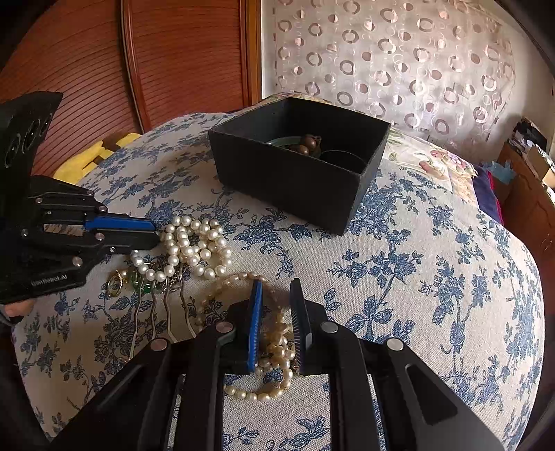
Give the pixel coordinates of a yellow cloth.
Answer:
(87, 159)

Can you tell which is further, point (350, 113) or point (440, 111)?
point (440, 111)

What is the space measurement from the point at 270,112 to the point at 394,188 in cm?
15.5

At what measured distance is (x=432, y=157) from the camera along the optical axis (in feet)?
2.728

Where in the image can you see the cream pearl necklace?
(277, 346)

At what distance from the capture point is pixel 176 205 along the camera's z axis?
182 millimetres

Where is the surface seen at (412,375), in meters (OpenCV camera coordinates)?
(0.047, 0.049, 0.050)

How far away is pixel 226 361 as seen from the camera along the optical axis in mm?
65

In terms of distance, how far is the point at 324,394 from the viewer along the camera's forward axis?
88mm

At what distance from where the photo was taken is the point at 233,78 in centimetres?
98.0

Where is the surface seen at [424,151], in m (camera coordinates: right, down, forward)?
(0.779, -0.437, 0.865)

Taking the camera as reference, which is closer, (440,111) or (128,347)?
(128,347)

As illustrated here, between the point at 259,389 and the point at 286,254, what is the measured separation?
0.090 meters

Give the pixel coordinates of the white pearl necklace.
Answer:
[194,243]

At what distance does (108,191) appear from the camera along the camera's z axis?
0.207 metres

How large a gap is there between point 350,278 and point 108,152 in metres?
0.681

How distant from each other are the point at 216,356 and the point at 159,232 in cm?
12.7

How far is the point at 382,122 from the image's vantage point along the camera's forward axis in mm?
177

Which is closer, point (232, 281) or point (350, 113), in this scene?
point (232, 281)

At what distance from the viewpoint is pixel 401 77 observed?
1191 millimetres
